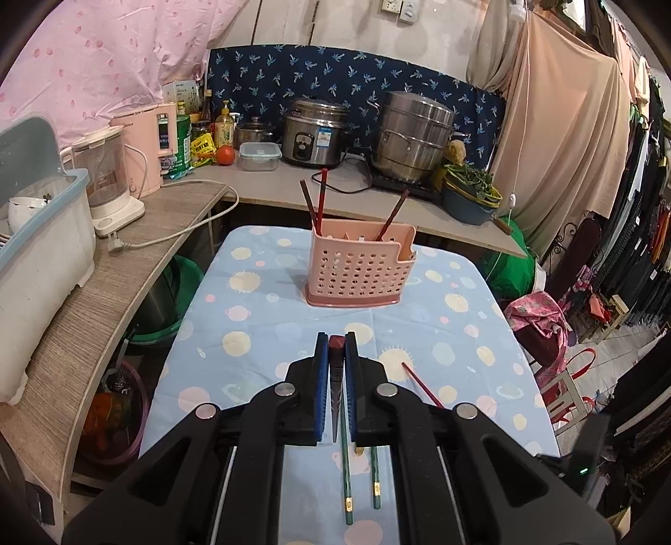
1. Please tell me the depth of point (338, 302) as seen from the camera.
about 47.2 centimeters
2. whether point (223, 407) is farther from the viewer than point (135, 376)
no
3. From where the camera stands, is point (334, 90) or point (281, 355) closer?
point (281, 355)
